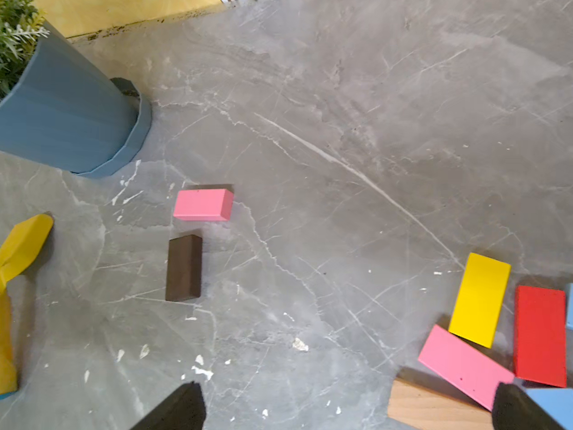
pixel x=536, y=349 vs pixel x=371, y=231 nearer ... pixel x=536, y=349
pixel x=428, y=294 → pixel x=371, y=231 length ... 7.2 cm
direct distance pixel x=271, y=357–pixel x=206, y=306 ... 8.6 cm
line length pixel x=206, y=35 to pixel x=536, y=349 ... 51.1 cm
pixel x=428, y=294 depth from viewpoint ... 23.9 cm
